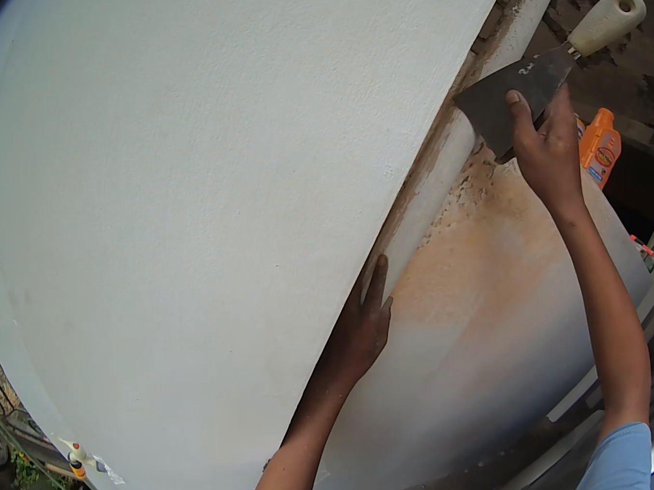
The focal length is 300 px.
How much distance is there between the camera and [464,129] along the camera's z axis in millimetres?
248

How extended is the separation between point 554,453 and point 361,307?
1.091 m

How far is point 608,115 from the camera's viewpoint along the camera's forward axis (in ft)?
1.390

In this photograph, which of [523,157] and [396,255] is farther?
[396,255]

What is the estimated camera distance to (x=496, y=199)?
34.9 centimetres

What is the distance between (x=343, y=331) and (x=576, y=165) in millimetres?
280

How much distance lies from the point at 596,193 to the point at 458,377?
1.695 ft

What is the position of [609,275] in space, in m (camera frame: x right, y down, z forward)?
(0.244, 0.022, 0.171)

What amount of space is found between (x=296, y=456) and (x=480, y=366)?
1.692 feet

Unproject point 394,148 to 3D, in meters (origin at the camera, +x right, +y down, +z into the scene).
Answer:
(0.034, -0.051, 0.149)

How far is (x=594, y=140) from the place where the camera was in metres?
0.445

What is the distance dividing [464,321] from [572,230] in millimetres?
327

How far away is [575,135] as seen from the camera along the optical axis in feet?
0.535

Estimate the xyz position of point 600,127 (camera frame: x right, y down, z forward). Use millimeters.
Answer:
(632, -312, 442)

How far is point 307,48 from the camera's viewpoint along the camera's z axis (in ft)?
0.385

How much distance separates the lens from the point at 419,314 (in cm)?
42.1

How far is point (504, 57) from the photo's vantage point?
8.35 inches

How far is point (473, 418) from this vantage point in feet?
2.647

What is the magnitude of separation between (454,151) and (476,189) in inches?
3.99
